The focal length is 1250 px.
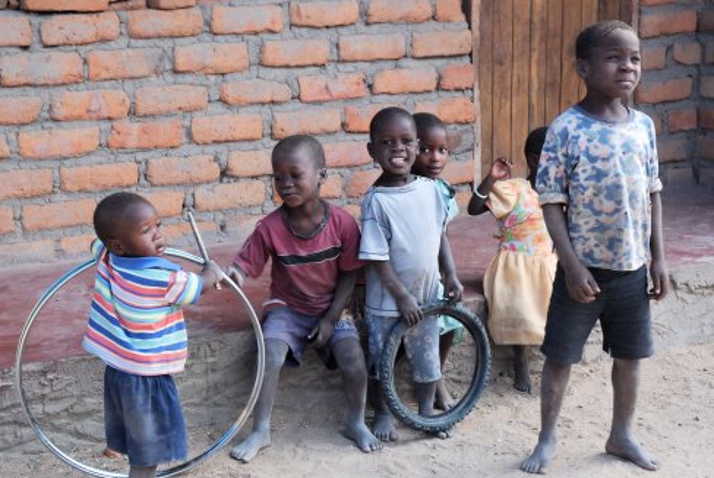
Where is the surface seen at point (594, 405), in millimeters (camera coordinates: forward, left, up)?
(5012, -955, -670)

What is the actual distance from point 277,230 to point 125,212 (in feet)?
2.70

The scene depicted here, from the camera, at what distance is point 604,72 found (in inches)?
159

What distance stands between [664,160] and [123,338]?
377 cm

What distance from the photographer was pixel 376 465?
4.44 metres

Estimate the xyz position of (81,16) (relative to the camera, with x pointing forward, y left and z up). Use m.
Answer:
(5.25, 1.16, 0.93)

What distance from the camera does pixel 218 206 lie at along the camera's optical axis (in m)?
5.67

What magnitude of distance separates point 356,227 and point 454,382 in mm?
936

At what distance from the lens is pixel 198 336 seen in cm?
453

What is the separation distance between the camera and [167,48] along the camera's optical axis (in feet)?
17.8

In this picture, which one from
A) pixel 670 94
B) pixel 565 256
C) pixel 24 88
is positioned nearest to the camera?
pixel 565 256

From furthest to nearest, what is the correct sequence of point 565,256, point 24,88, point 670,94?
point 670,94, point 24,88, point 565,256

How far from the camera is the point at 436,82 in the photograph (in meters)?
5.97

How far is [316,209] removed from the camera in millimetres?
4505

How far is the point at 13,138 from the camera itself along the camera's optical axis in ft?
17.2

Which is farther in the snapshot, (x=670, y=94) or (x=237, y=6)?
(x=670, y=94)

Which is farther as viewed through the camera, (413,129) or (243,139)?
(243,139)

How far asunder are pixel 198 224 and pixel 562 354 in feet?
6.68

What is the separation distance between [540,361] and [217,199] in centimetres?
162

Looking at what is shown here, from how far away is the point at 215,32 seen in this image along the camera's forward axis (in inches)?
217

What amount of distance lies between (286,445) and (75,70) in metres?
1.87

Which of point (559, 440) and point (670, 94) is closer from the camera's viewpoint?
point (559, 440)

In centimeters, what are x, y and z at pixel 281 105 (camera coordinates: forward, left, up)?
(569, 34, 61)
